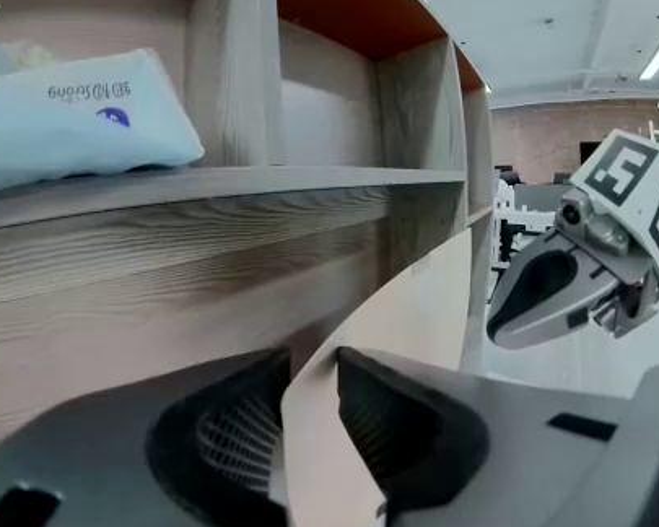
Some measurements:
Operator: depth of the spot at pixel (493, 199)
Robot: around 0.482 m
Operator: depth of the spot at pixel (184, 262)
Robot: around 0.191 m
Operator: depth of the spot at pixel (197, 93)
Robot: around 0.142 m
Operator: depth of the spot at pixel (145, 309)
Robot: around 0.175 m
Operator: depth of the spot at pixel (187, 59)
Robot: around 0.145 m
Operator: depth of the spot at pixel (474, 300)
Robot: around 0.575 m
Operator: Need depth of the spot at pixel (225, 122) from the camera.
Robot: around 0.118 m
